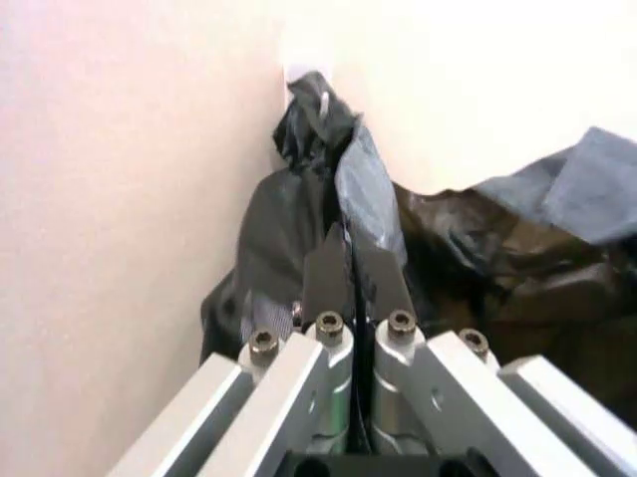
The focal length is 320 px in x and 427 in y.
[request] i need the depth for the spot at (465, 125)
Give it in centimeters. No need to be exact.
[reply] Roughly 43 cm.
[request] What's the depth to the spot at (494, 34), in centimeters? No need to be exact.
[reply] Roughly 41 cm.
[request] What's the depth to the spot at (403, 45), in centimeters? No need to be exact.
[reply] Roughly 36 cm.
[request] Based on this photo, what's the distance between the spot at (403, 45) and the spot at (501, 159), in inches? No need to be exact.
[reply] Roughly 9 in.
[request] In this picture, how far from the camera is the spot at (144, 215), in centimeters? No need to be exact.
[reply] Roughly 29 cm.
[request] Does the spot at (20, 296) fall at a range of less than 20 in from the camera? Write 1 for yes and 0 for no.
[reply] 1
